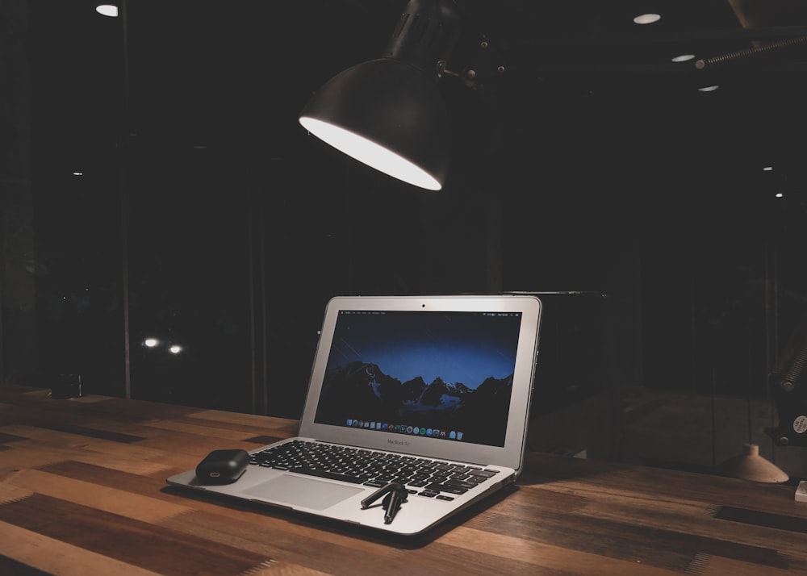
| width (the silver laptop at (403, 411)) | 28 centimetres |
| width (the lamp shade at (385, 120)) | 15 centimetres |
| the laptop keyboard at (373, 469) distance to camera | 99 centimetres |
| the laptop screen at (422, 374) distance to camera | 110 centimetres |
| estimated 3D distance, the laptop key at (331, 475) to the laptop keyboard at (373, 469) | 5 centimetres |
